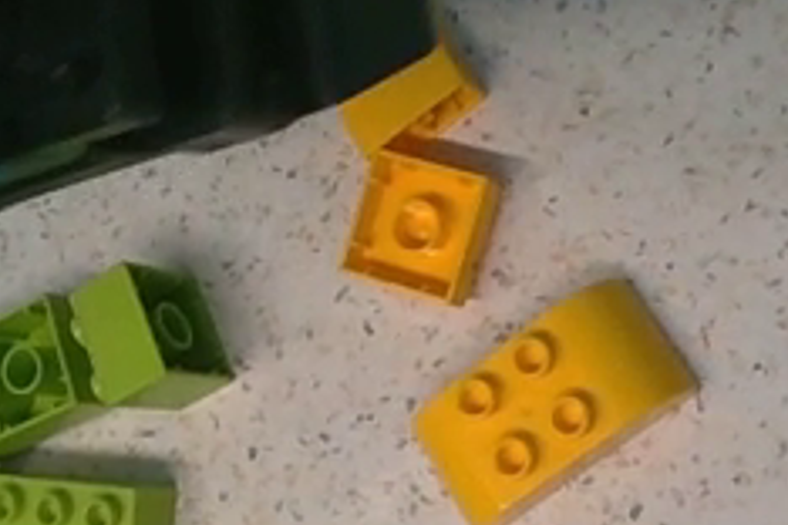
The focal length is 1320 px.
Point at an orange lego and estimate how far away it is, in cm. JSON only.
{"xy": [591, 375], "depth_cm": 29.2}
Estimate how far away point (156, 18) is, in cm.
20.6
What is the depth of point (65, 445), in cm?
36.9
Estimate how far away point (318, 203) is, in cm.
34.2
